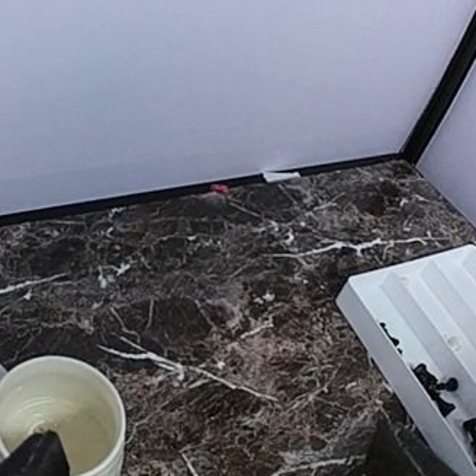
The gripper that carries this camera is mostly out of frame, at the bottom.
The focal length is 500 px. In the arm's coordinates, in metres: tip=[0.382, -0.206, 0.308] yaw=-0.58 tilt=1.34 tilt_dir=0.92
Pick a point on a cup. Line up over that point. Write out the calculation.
Cup: at (52, 394)
Going straight down, the gripper lands: below the image
Gap right in the image ~ -0.055 m
Gap up in the image ~ 0.134 m
Image right, in the arm's axes = (cos(yaw), sin(yaw)) = (cos(-0.58), sin(-0.58)) = (0.836, -0.548)
Image up, in the arm's axes = (-sin(yaw), cos(yaw)) = (0.548, 0.836)
Move = gap right * image right + gap up * image up = -0.055 * (0.836, -0.548) + 0.134 * (0.548, 0.836) = (0.027, 0.142) m
Target = tip + move = (0.382, -0.206) + (0.027, 0.142) = (0.409, -0.064) m
Length of the move = sqrt(0.027**2 + 0.142**2) = 0.145 m
Lined up to begin with (within 0.02 m)? 0.145 >= 0.02, so no
